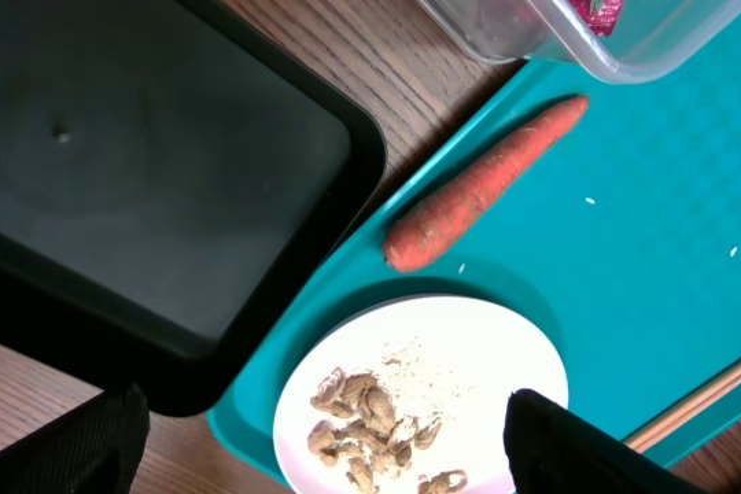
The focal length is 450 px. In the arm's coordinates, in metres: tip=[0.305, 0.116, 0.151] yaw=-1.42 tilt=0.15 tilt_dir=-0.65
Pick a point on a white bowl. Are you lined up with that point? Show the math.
White bowl: pixel (478, 340)
Going straight down, the gripper lands at: (296, 210)
Gap right in the image ~ 0.107 m
Gap up in the image ~ -0.080 m
Image right, in the arm's axes = (cos(yaw), sin(yaw)) = (cos(-1.42), sin(-1.42)) = (0.150, -0.989)
Image up, in the arm's axes = (-sin(yaw), cos(yaw)) = (0.989, 0.150)
Move = gap right * image right + gap up * image up = 0.107 * (0.150, -0.989) + (-0.080) * (0.989, 0.150) = (-0.063, -0.118) m
Goal = tip + move = (0.305, 0.116) + (-0.063, -0.118) = (0.242, -0.002) m
Distance to move = sqrt((-0.063)**2 + (-0.118)**2) = 0.134 m
Lined up (within 0.02 m)? 0.134 >= 0.02, so no
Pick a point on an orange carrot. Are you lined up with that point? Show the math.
Orange carrot: pixel (438, 221)
Going straight down, the gripper lands at: (296, 210)
Gap right in the image ~ 0.069 m
Gap up in the image ~ 0.001 m
Image right, in the arm's axes = (cos(yaw), sin(yaw)) = (cos(-1.42), sin(-1.42)) = (0.150, -0.989)
Image up, in the arm's axes = (-sin(yaw), cos(yaw)) = (0.989, 0.150)
Move = gap right * image right + gap up * image up = 0.069 * (0.150, -0.989) + 0.001 * (0.989, 0.150) = (0.011, -0.068) m
Goal = tip + move = (0.305, 0.116) + (0.011, -0.068) = (0.316, 0.048) m
Distance to move = sqrt(0.011**2 + (-0.068)**2) = 0.069 m
Lined up (within 0.02 m)? 0.069 >= 0.02, so no
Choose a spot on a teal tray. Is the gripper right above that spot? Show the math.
Teal tray: pixel (615, 269)
Going straight down, the gripper lands at: (296, 210)
Gap right in the image ~ 0.194 m
Gap up in the image ~ -0.041 m
Image right, in the arm's axes = (cos(yaw), sin(yaw)) = (cos(-1.42), sin(-1.42)) = (0.150, -0.989)
Image up, in the arm's axes = (-sin(yaw), cos(yaw)) = (0.989, 0.150)
Move = gap right * image right + gap up * image up = 0.194 * (0.150, -0.989) + (-0.041) * (0.989, 0.150) = (-0.011, -0.198) m
Goal = tip + move = (0.305, 0.116) + (-0.011, -0.198) = (0.294, -0.082) m
Distance to move = sqrt((-0.011)**2 + (-0.198)**2) = 0.198 m
Lined up (within 0.02 m)? 0.198 >= 0.02, so no
